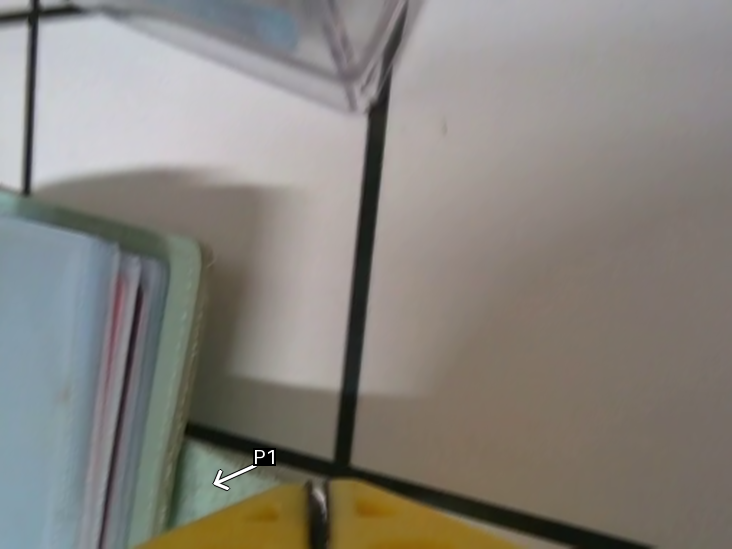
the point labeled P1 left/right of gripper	left
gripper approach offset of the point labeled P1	0.026 m
